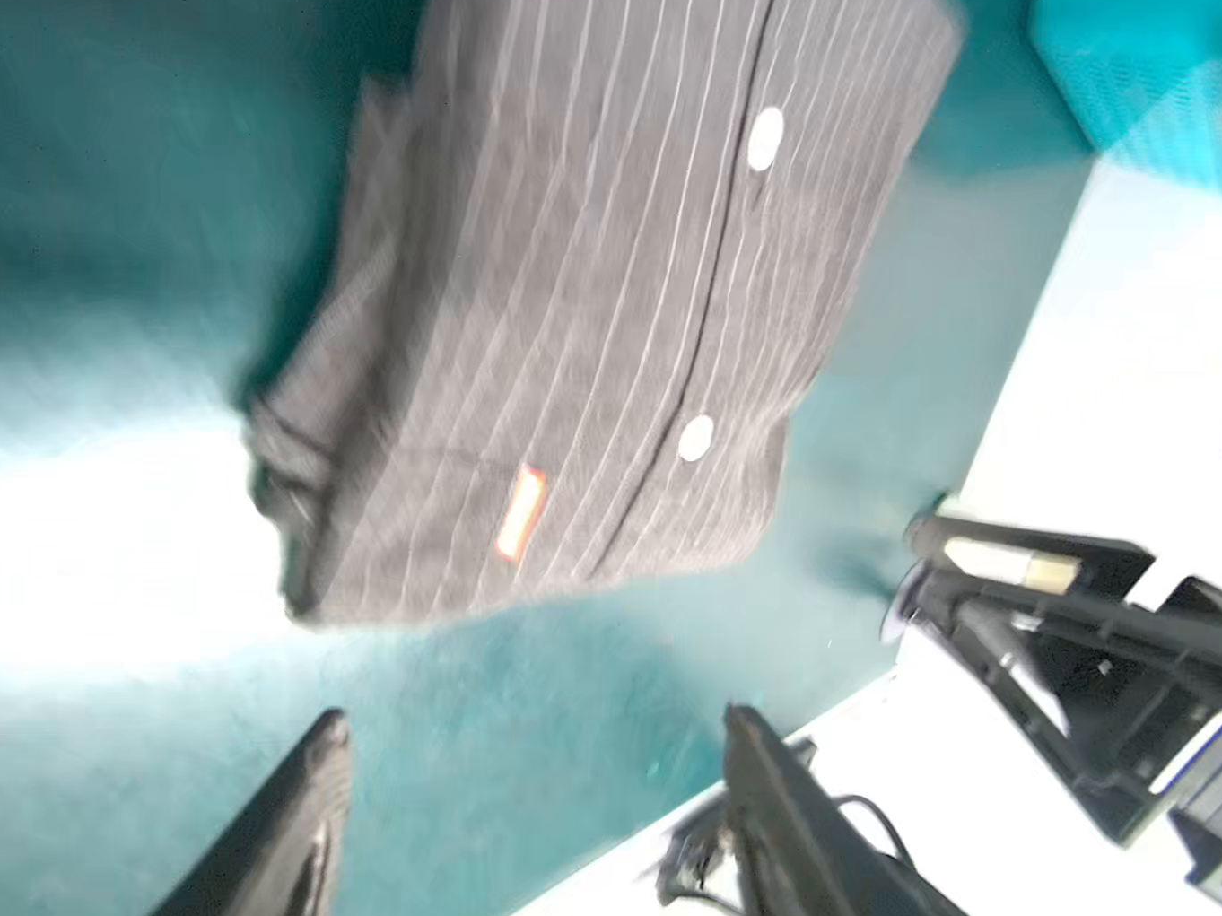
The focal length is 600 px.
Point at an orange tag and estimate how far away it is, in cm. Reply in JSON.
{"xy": [529, 483], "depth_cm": 16.6}
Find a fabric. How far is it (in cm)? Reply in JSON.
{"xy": [589, 284], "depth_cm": 15.7}
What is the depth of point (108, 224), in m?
0.121
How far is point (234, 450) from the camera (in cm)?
15.1
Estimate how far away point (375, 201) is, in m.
0.134
